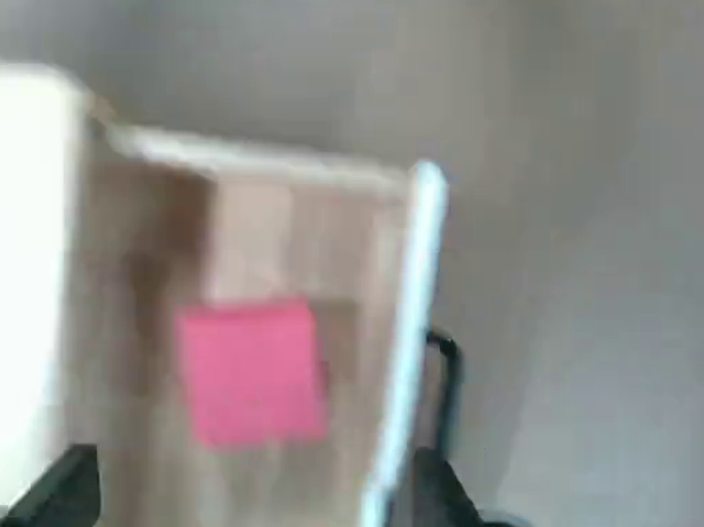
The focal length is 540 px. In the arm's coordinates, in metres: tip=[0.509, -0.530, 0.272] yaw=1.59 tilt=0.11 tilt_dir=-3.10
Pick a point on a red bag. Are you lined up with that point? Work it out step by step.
Red bag: at (255, 370)
Where the gripper would land: (274, 378)
Error right in the picture ≈ -0.010 m
Error up in the picture ≈ 0.004 m
Picture right, in the arm's axes = (cos(yaw), sin(yaw)) = (cos(1.59), sin(1.59)) = (-0.019, 1.000)
Picture up, in the arm's axes = (-sin(yaw), cos(yaw)) = (-1.000, -0.019)
Move = error right × picture right + error up × picture up = -0.010 × (-0.019, 1.000) + 0.004 × (-1.000, -0.019) = (-0.004, -0.010) m
Goal = tip + move = (0.509, -0.530) + (-0.004, -0.010) = (0.505, -0.540) m
Distance to move = √((-0.004)² + (-0.010)²) = 0.011 m
Lined up (within 0.02 m)? 0.011 < 0.02, so yes
